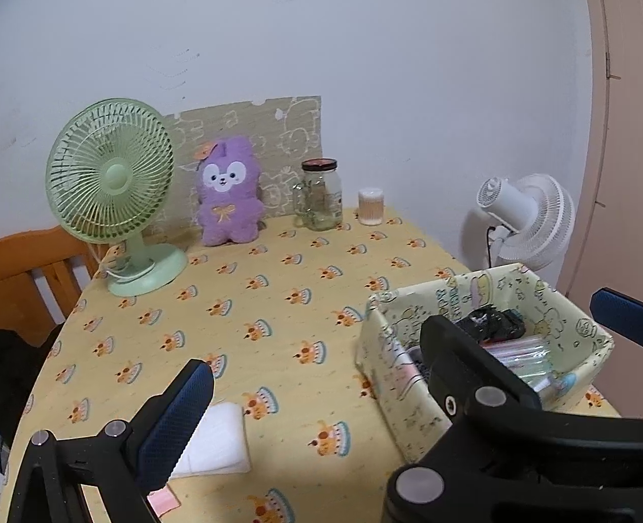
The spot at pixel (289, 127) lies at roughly 26.0 inches from the camera.
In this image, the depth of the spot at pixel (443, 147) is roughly 30.0 inches.
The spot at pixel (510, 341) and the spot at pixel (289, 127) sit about 23.9 inches from each other.
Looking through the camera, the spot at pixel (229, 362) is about 13.5 inches away.
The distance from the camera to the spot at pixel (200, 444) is 8.9 inches.
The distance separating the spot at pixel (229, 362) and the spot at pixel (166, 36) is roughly 26.0 inches.
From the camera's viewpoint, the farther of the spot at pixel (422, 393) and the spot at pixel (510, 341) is the spot at pixel (510, 341).
